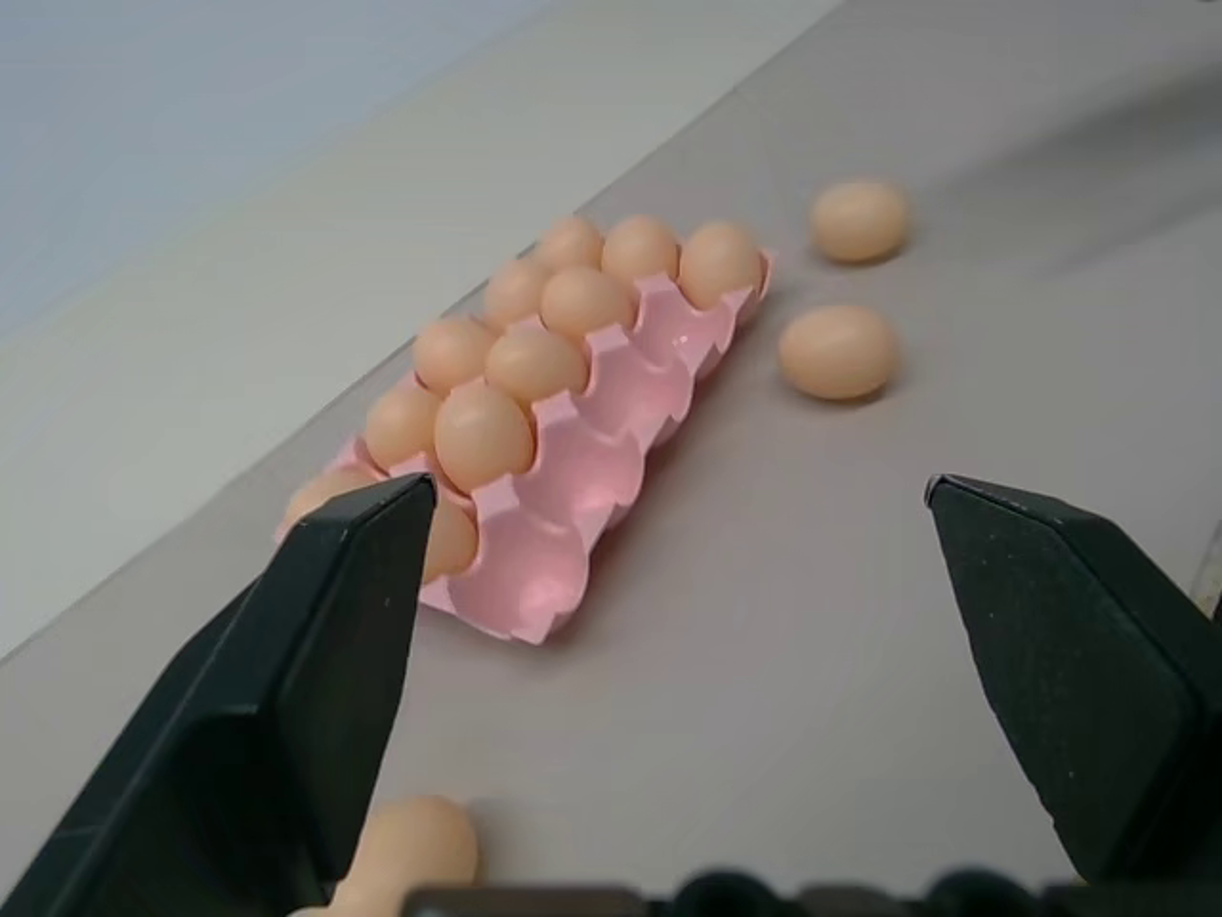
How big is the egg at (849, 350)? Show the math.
Real size ≈ 4.5 cm
Opposite edges: (779, 358), (899, 346)
Apparent size = √((899 − 779)² + (358 − 346)²) = 121 px
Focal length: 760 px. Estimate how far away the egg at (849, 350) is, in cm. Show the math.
Distance = focal length × real size / apparent size = 760 × 4.5 / 121 = 28.3 cm
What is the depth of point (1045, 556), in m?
0.077
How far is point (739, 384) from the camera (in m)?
0.332
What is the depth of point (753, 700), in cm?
22.7
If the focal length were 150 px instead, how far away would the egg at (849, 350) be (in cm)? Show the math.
Distance = focal length × real size / apparent size = 150 × 4.5 / 121 = 5.6 cm
